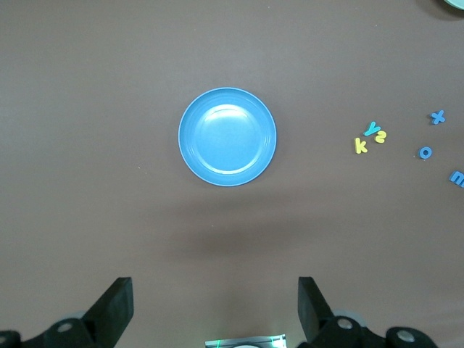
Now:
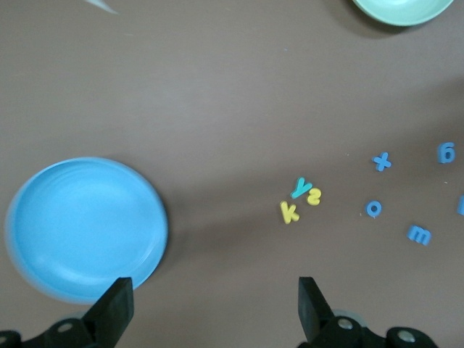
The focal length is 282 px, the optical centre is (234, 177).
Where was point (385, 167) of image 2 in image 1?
[439, 122]
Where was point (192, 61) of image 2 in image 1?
[308, 29]
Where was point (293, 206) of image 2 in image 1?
[364, 142]
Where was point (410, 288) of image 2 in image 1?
[445, 219]
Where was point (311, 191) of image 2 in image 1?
[379, 132]
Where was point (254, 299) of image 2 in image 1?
[325, 206]
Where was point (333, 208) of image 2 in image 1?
[394, 148]
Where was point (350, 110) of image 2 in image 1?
[418, 75]
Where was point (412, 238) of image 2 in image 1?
[452, 181]
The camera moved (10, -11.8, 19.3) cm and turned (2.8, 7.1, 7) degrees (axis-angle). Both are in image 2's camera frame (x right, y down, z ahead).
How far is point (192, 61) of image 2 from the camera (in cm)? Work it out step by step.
Same point in image 1: (308, 29)
Lens distortion: small
With the camera's turn undone = (308, 29) rotated by (-2.8, -7.1, -7) degrees = (254, 43)
Shift in x = 254 - 192 = 62 px
Pixels from centre = 254 - 234 = 20 px
Depth = (focal length × move right - pixels from centre × move ahead) / shift = (282 × 10 - 20 × 19.3) / 62 = (2820 - 386) / 62 = 2434 / 62 = 39.3 cm
